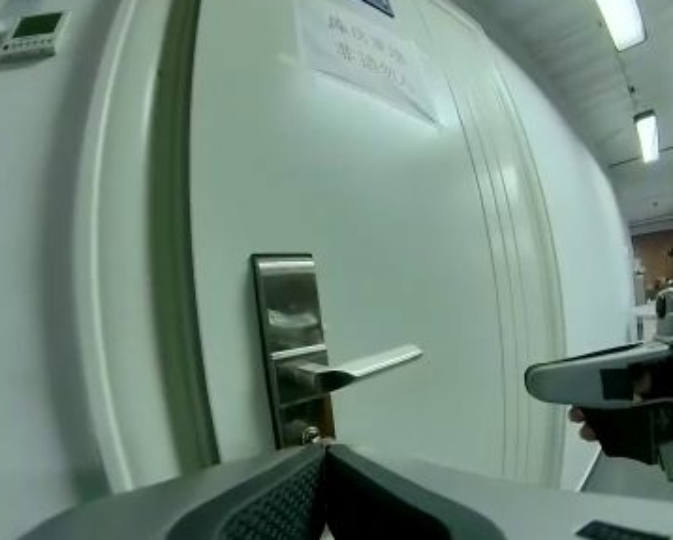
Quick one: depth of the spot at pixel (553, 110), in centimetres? about 125.5 cm
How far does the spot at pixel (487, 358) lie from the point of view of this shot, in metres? about 0.490 m
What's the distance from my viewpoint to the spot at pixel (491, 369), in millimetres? about 493 mm
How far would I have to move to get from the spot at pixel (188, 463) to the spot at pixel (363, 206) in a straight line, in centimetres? about 36.2 cm
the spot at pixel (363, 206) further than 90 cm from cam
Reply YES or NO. NO
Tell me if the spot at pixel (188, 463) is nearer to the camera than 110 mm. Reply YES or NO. NO
